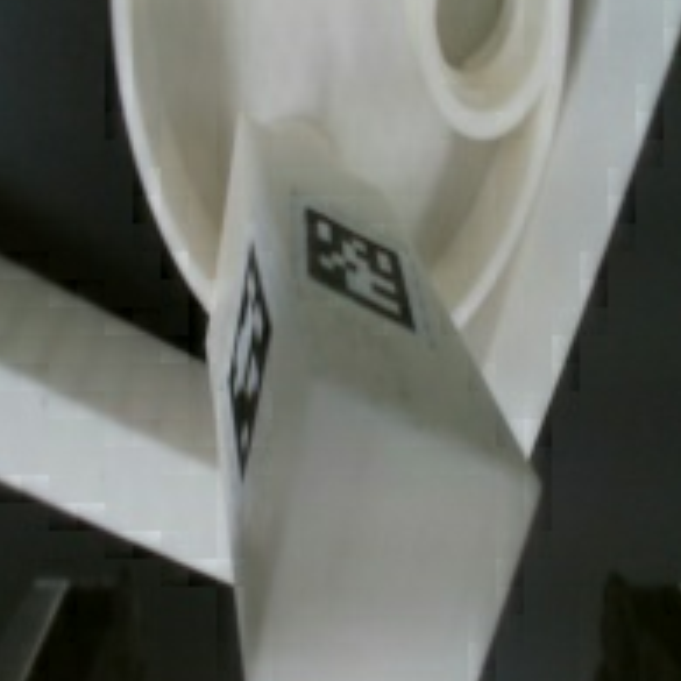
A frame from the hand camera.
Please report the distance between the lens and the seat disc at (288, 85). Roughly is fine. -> 15 cm.
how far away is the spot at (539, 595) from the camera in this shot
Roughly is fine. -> 21 cm.
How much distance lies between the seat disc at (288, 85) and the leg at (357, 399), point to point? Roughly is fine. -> 8 cm.
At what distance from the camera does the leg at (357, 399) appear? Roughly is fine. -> 8 cm.
